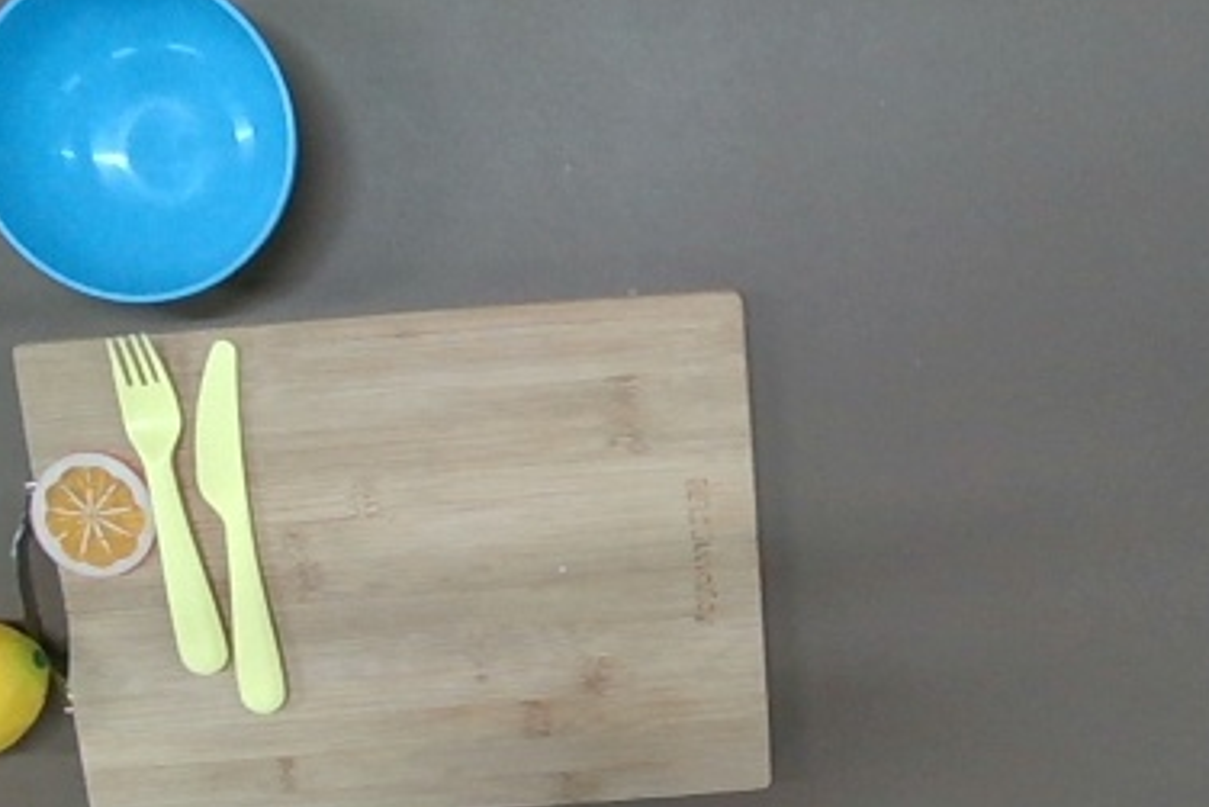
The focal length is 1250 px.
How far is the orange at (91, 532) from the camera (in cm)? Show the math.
Physical size ≈ 5.6 cm
Edge pixels: (91, 454), (91, 577)
Size in the image = 577 - 454 = 123 px
Depth = focal length * physical size / size in the image = 1250 * 5.6 / 123 = 56.9 cm
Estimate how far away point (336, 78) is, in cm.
55.2
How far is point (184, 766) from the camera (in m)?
0.598
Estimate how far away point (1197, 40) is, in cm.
56.0
